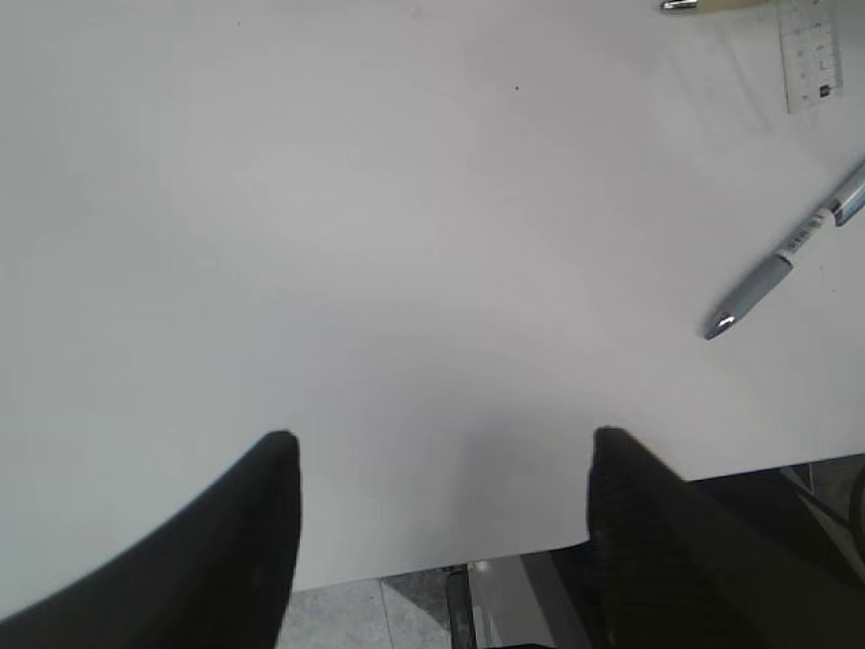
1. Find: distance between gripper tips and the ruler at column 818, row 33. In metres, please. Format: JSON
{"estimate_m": 0.347}
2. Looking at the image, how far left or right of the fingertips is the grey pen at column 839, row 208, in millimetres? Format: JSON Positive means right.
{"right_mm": 206}
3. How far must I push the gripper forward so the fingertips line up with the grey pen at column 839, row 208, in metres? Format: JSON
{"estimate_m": 0.240}
